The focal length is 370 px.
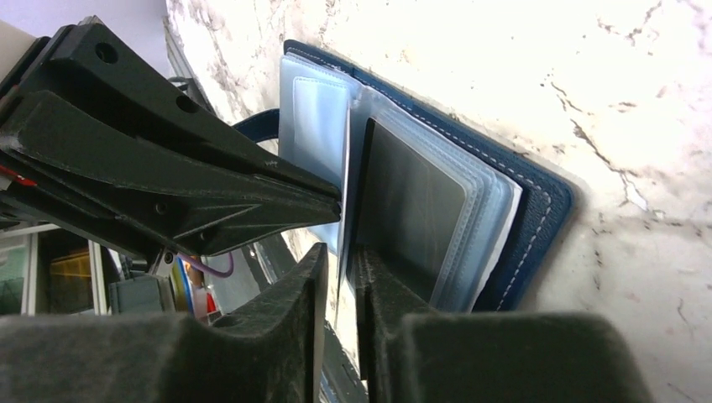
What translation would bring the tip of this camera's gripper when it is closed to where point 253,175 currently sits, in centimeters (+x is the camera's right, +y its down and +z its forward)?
(-4.0, -3.1, 1.3)

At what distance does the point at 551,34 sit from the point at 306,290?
8.5cm

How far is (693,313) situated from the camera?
0.236 ft

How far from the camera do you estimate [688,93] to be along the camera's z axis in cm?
6.5

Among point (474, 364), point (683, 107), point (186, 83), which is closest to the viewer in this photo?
point (474, 364)

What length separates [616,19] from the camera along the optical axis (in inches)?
2.84

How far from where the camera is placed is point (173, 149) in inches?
6.07

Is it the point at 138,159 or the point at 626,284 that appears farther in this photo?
the point at 138,159

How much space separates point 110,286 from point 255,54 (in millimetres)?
2228

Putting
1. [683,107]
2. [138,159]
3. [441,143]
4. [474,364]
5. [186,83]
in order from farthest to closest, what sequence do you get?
[186,83] > [138,159] > [441,143] > [683,107] > [474,364]

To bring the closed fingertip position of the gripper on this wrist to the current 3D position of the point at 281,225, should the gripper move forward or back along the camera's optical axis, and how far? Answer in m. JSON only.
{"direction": "forward", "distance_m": 0.030}

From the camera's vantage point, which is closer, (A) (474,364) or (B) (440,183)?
(A) (474,364)

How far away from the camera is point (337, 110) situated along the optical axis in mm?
152

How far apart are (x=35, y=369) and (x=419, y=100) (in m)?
0.12

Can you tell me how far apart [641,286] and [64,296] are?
2751mm

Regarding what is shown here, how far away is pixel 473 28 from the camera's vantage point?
0.332 ft

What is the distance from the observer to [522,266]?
96 mm

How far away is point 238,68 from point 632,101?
292mm

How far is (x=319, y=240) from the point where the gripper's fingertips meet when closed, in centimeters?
8.3

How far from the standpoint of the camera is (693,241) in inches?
2.73

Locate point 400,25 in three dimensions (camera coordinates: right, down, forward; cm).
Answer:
(1.4, -6.2, 12.6)

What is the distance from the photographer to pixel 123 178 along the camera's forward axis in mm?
131

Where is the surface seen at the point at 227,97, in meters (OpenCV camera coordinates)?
(-0.130, -0.105, 0.357)

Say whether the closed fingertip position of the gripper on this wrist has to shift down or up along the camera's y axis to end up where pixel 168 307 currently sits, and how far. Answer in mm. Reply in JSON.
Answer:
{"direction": "down", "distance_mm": 556}

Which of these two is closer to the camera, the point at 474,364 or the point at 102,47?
the point at 474,364

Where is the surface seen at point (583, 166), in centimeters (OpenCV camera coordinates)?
(5.2, -0.9, 8.4)

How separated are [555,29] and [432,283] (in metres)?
0.08
